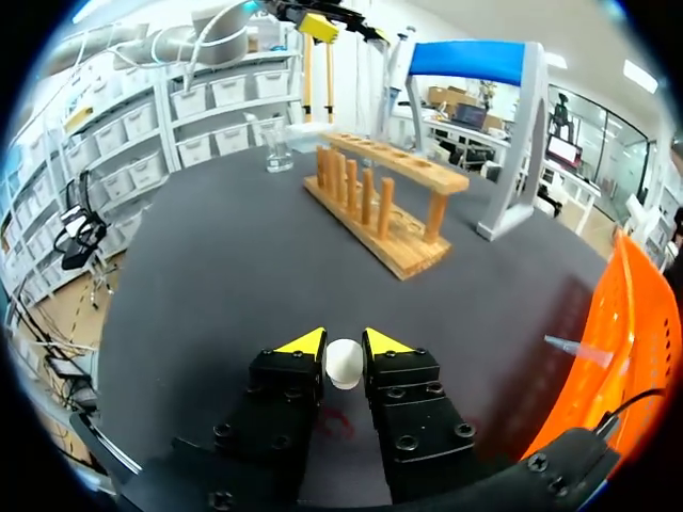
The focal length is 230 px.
the spot at pixel (480, 398) z distance from camera (cm) = 10
front-most of the spot at pixel (353, 81), the spot at pixel (517, 123) = spot at pixel (517, 123)
the spot at pixel (217, 362) camera distance (cm) = 13
farther from lens, the spot at pixel (247, 252) or the spot at pixel (352, 379) = spot at pixel (247, 252)
the spot at pixel (354, 441) distance from lens (cm) = 9
3D dist the spot at pixel (354, 441) to the spot at pixel (353, 81) (cm) = 287
